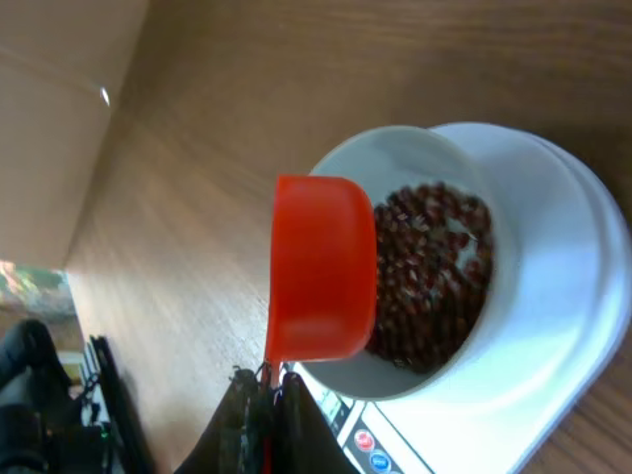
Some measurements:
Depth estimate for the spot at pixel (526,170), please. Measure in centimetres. 19 centimetres.
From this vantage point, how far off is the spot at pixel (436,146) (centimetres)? 18 centimetres.
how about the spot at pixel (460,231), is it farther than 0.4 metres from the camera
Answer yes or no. No.
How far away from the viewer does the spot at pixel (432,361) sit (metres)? 0.20 metres.
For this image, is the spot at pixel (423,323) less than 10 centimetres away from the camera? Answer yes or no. No.
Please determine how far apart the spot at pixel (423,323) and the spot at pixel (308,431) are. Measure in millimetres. 148 millimetres.
